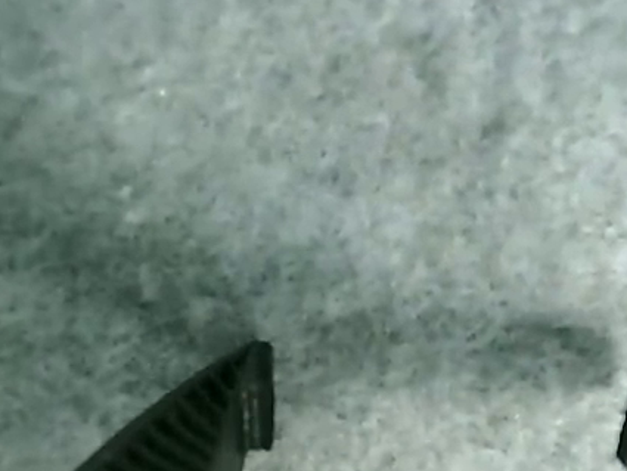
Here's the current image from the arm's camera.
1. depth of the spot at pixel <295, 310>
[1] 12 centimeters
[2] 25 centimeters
1
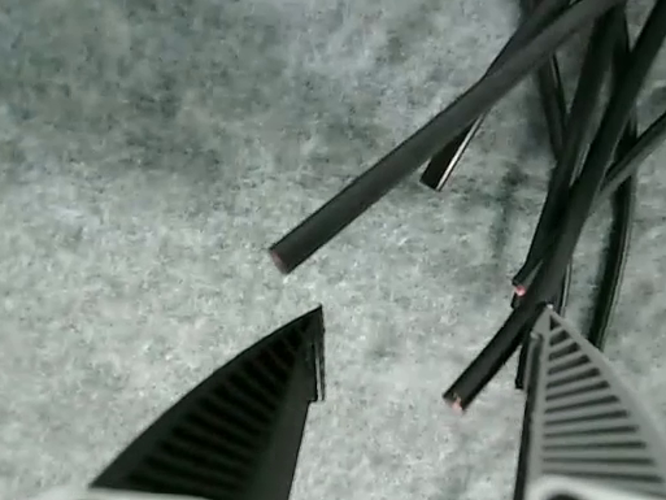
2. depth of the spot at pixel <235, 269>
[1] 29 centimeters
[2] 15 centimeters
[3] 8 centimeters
2
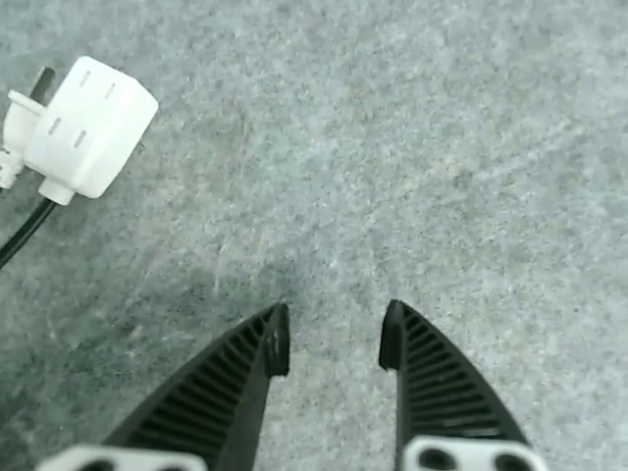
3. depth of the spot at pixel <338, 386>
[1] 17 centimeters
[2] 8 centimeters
1
